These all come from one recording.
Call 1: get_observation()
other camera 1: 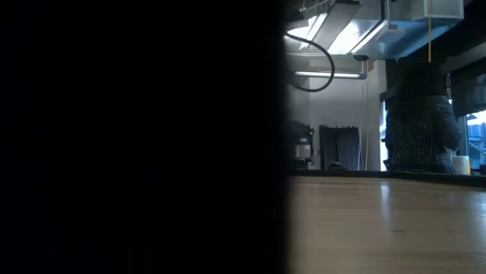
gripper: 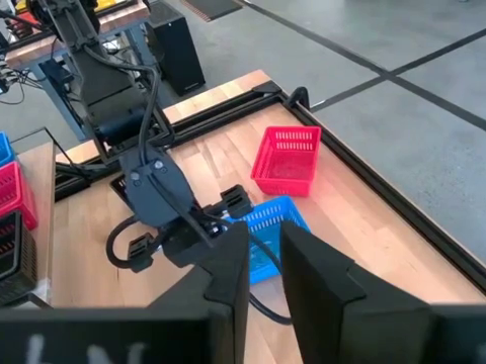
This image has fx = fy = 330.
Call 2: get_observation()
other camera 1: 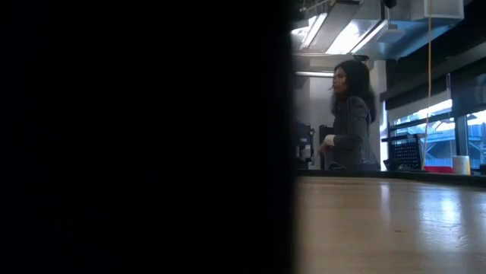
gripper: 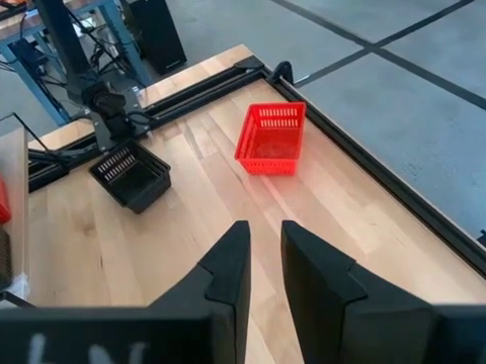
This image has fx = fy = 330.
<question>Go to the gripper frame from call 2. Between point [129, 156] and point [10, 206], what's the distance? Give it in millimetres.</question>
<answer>about 255 millimetres</answer>
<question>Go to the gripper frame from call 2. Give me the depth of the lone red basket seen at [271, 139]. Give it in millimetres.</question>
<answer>about 672 millimetres</answer>
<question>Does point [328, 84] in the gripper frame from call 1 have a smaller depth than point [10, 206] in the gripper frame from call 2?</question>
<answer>no</answer>
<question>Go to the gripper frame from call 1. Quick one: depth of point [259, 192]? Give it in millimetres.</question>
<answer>about 651 millimetres</answer>
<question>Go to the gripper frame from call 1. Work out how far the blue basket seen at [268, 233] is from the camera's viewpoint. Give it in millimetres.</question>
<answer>about 557 millimetres</answer>
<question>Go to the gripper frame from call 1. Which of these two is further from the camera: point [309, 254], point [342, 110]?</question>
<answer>point [342, 110]</answer>
